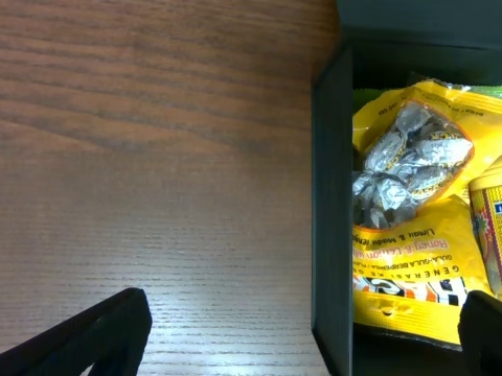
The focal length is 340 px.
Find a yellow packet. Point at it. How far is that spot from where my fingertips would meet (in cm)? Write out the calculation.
Where the fingertips would meet: at (298, 308), depth ≈ 9.5 cm
Yellow packet: at (418, 267), depth ≈ 18.0 cm
Ahead = object depth − fingertip depth = 18.0 − 9.5 = 8.5 cm
Right of the fingertips ≈ 6.3 cm
Down from the fingertips ≈ 0.8 cm
Total distance = √(ahead² + right² + down²) = √(8.5² + 6.3² + 0.8²) = 10.6 cm
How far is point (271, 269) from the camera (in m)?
0.244
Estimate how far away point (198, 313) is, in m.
0.236
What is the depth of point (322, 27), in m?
0.247
